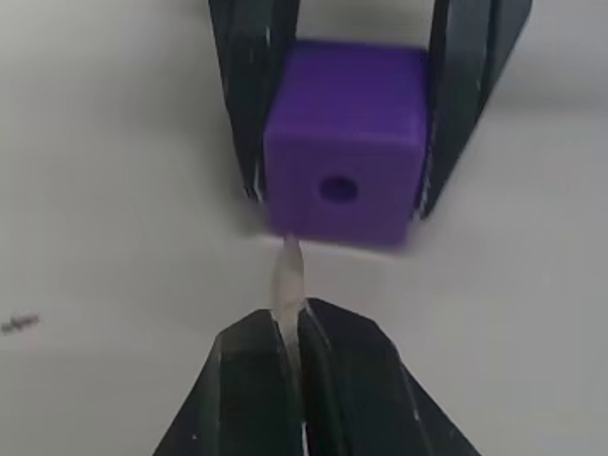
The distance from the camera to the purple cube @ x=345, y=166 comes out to 12.5 cm.
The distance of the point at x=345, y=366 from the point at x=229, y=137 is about 9.6 cm.
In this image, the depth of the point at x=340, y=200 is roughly 13.3 cm.
